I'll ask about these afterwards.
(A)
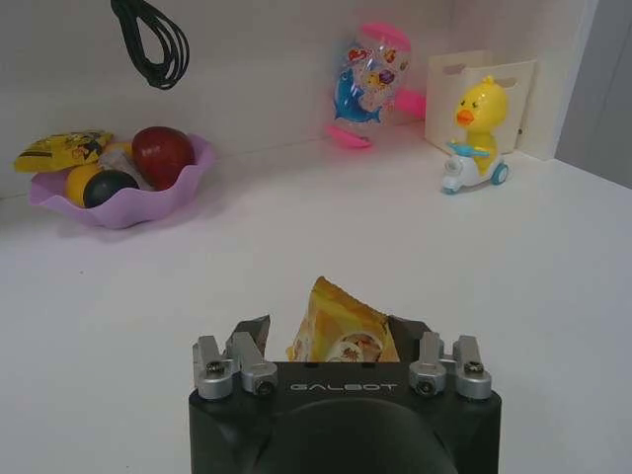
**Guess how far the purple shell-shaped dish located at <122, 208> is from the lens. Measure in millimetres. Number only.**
411

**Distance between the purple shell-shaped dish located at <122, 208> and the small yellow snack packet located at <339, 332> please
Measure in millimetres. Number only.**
314

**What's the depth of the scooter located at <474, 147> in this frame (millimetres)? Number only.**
435

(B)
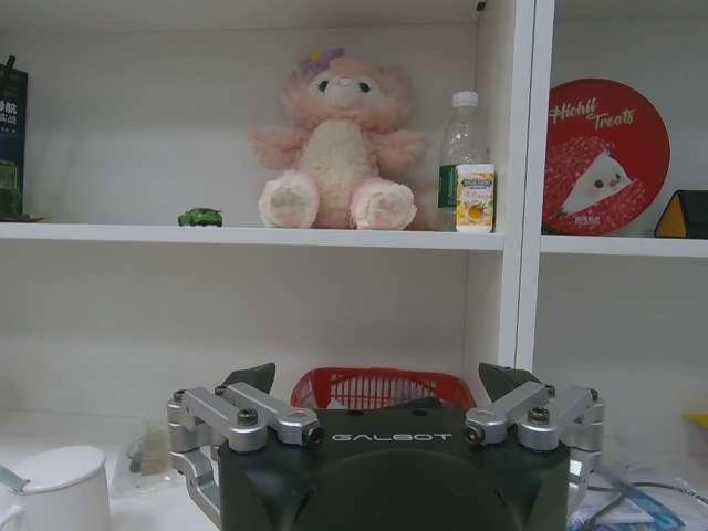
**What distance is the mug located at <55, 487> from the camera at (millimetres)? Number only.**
417

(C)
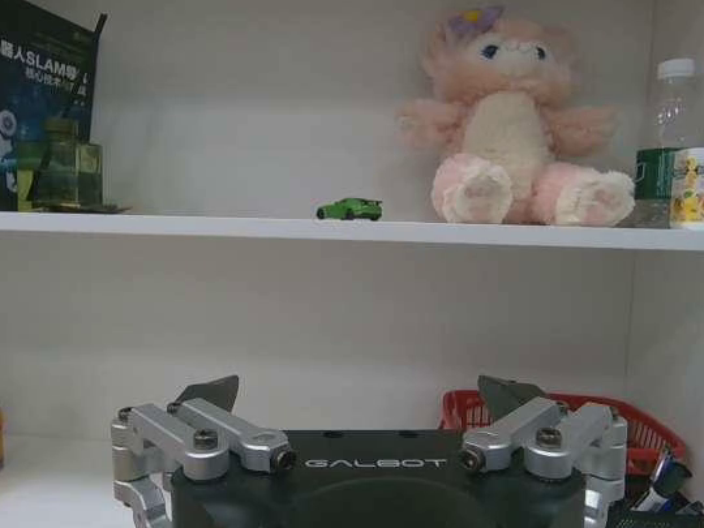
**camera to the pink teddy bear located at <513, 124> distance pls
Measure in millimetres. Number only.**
579

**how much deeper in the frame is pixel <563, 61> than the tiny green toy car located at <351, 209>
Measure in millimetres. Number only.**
84

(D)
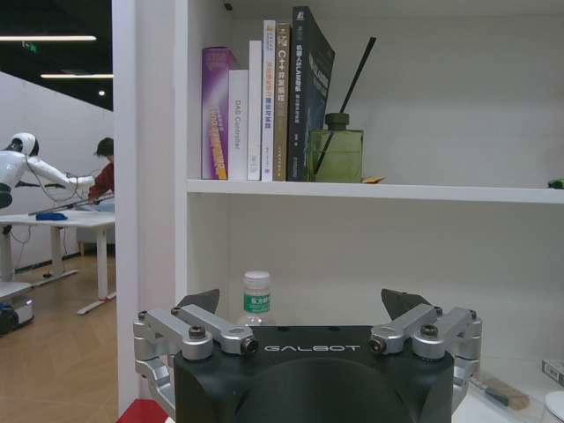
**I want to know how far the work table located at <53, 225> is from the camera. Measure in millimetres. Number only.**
2809

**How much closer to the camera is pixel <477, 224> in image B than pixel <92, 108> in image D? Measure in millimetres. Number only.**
4203

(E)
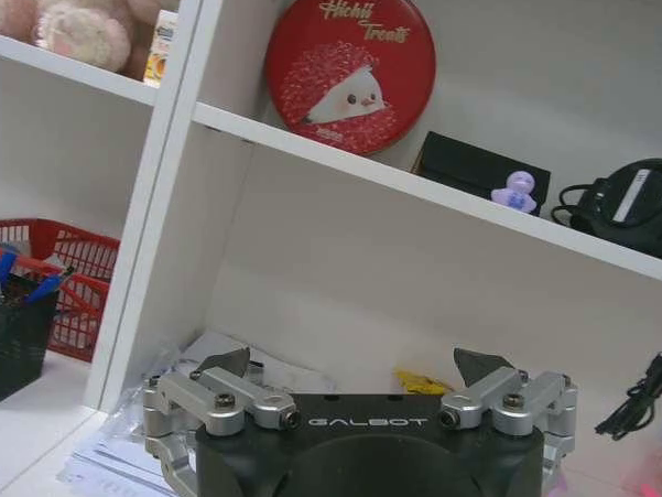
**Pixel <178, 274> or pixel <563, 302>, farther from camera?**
pixel <563, 302>

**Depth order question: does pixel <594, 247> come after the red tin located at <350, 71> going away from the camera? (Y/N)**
N

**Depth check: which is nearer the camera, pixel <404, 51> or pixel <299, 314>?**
pixel <404, 51>

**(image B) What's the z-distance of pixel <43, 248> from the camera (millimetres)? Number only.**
771

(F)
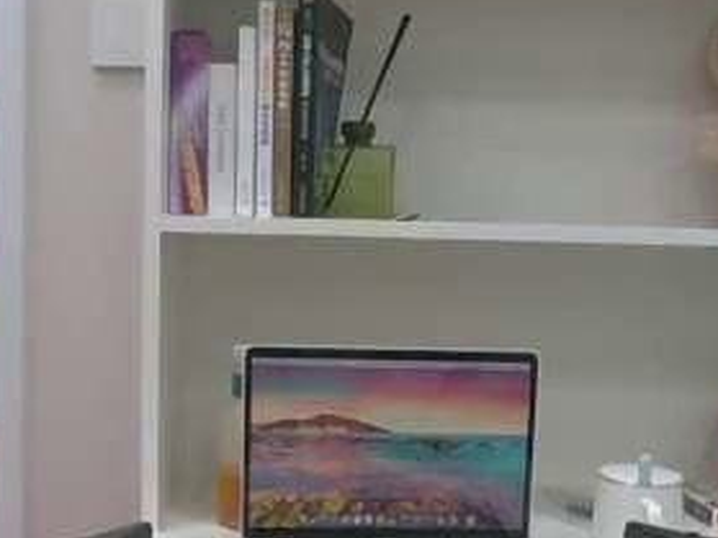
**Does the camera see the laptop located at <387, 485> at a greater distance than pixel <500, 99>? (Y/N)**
N

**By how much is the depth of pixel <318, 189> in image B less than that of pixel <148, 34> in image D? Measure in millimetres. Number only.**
163

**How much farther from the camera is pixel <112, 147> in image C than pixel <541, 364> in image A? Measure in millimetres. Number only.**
481

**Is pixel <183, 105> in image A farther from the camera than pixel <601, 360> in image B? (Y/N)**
N

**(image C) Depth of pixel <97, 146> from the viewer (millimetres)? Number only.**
632

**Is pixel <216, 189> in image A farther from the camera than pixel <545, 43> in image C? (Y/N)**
N

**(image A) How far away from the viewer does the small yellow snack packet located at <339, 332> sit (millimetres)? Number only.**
197

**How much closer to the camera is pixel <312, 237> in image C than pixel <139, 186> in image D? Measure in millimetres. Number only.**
279

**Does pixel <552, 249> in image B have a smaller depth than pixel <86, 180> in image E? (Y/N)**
Y

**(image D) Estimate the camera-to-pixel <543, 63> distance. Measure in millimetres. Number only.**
644

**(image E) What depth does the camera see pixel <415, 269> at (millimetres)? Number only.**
658

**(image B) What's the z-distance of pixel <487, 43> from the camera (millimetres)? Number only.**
590

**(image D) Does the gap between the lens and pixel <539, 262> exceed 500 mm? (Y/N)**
Y

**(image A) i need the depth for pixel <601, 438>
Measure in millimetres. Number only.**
211

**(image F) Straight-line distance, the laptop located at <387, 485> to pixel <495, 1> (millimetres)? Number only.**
649

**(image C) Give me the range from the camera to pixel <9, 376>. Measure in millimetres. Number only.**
772

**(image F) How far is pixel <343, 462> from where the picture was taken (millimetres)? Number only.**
1029

